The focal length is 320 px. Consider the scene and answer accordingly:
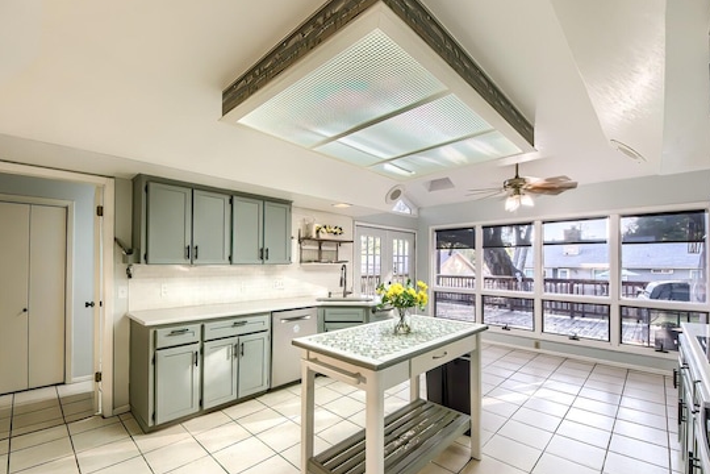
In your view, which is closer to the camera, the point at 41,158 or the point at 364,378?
the point at 364,378

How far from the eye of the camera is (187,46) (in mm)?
1935

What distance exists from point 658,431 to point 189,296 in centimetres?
466

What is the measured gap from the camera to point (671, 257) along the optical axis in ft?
13.5

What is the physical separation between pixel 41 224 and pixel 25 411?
192cm

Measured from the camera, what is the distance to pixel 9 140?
7.28 feet

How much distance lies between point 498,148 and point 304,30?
1.88 metres

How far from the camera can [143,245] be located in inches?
118

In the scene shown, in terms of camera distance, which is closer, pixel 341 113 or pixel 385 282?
pixel 341 113

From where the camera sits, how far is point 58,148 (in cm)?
237

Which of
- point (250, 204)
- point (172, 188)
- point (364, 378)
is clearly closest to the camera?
point (364, 378)

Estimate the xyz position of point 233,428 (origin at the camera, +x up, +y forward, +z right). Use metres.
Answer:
(-1.69, 2.74, -1.07)

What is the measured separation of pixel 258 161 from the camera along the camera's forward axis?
3.26 metres

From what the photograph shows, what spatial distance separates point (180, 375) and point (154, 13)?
8.81 ft

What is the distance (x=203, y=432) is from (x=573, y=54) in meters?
3.59

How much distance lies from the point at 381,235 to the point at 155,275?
366 cm

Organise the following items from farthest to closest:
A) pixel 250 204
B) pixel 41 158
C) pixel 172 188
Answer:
pixel 250 204 → pixel 172 188 → pixel 41 158

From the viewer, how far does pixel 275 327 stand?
11.7 feet

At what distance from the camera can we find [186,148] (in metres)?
2.78

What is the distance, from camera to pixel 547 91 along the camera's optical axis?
2.33m

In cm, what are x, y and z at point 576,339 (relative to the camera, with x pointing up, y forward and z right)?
(-152, 461, 327)

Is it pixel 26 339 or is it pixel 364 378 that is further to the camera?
pixel 26 339

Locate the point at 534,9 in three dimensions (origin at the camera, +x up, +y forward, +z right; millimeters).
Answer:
(1111, 1635, 888)
